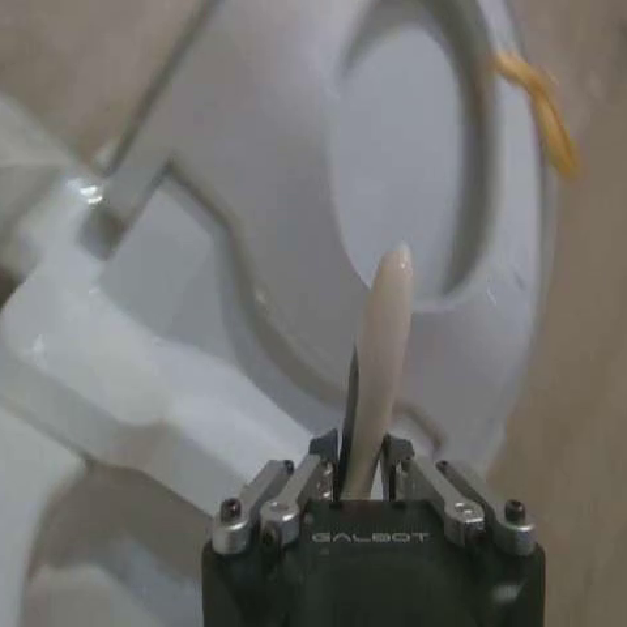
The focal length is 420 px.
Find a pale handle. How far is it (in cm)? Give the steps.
Position in the image: (379, 342)
Edges: (360, 369), (400, 377)
Size in pixels = sqrt((400 - 360)^2 + (377 - 369)^2) = 41 px
Actual size: about 1.6 cm
Depth = focal length * actual size / size in pixels = 420 * 1.6 / 41 = 16.4 cm
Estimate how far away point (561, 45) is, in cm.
95.7
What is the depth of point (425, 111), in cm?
48.0
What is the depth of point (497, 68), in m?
0.491
